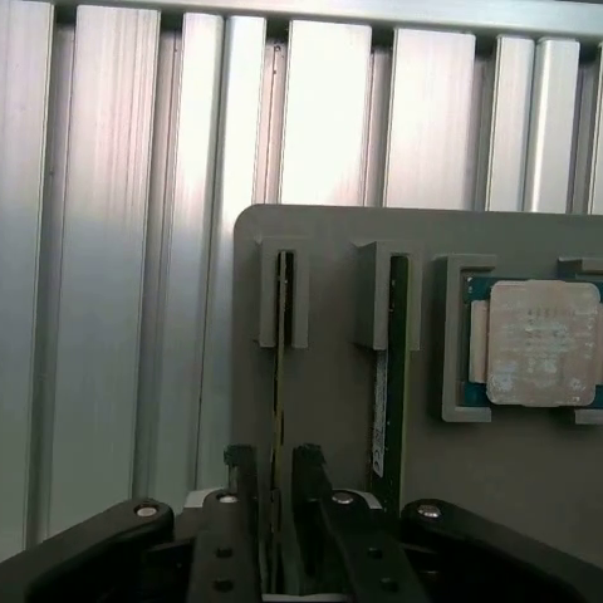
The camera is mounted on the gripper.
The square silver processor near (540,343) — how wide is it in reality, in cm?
About 3.9 cm, judging by the image.
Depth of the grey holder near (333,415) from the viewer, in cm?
I'd estimate 18.0 cm.
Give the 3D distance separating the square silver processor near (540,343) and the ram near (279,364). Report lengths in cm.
I get 9.2 cm.
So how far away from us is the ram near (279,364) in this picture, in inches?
About 6.1 in from the camera.
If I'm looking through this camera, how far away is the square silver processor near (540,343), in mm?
Its depth is about 168 mm.
